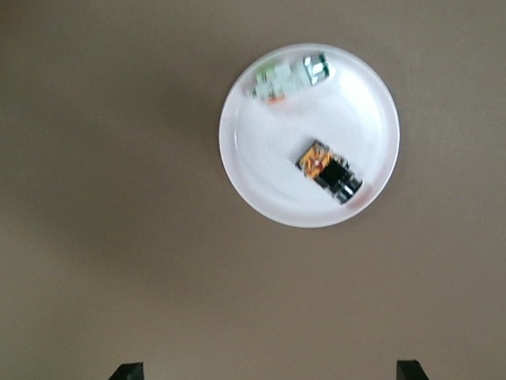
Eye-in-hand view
- Hey, quick question: would the pink plate @ (x=269, y=172) be too wide for the gripper if the fingers open to 30 centimetres?
- no
- From what you can see on screen, is the orange switch up or down from the small white-and-green component?
- down
- In the image, is the small white-and-green component down or up with respect to the pink plate @ (x=269, y=172)?
- up
